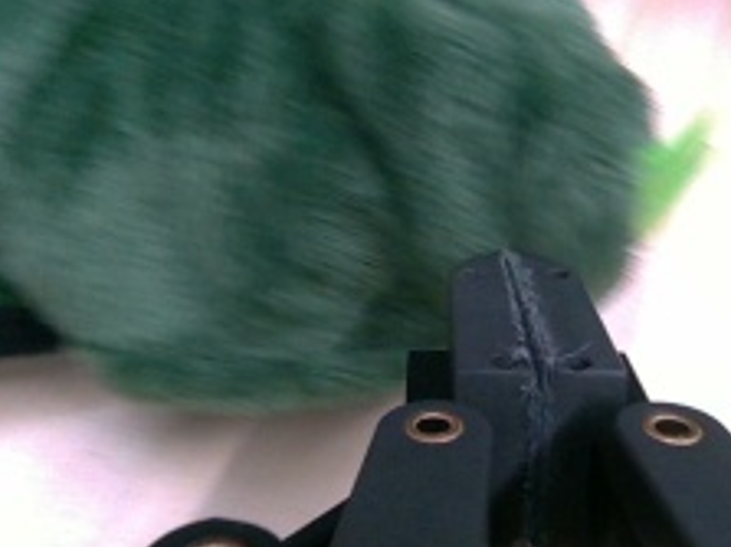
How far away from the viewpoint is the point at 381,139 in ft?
0.41

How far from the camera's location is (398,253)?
0.12 metres

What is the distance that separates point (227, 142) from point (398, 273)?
3.9 centimetres

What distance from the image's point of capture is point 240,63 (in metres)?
0.13

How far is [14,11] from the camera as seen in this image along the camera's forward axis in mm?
129

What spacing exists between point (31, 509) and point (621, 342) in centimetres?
12.7

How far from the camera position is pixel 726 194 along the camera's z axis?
187 mm

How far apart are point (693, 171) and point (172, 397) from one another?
148mm

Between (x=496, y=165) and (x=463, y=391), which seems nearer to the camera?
(x=463, y=391)

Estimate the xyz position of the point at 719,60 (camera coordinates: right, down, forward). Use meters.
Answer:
(0.112, -0.067, 0.212)

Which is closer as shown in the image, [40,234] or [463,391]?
[463,391]

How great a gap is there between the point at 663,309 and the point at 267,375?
9.7 cm

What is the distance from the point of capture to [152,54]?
5.06 inches

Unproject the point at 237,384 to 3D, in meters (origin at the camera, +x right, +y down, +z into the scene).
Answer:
(-0.023, 0.021, 0.135)

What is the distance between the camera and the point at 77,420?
5.80 inches

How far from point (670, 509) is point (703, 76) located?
188mm

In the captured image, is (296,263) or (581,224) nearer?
(581,224)

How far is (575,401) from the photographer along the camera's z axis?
0.08m

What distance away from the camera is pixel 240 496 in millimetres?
142

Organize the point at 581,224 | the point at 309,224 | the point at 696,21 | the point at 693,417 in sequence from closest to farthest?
the point at 693,417, the point at 581,224, the point at 309,224, the point at 696,21

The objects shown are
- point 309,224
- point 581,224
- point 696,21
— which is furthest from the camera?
point 696,21

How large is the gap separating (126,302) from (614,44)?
0.535 feet

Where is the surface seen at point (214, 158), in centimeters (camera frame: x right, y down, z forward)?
(-2.6, -2.0, 12.9)
